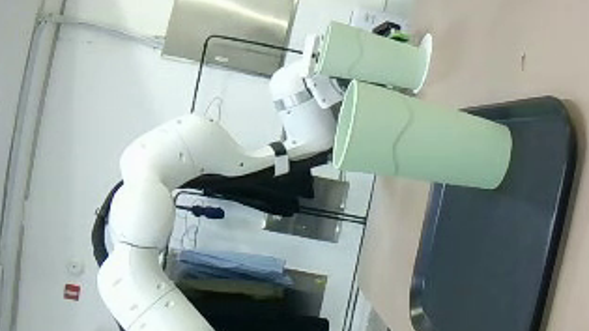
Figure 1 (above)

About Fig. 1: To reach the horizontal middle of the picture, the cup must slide left.
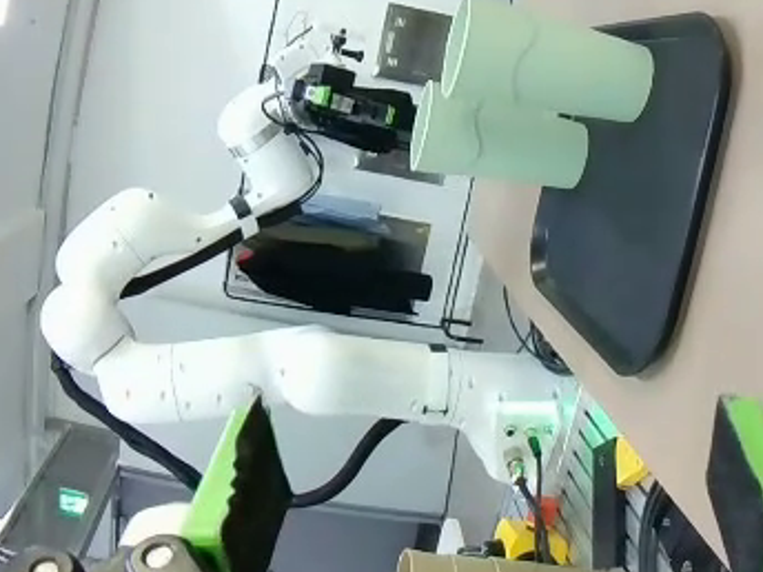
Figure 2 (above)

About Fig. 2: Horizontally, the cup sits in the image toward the right.
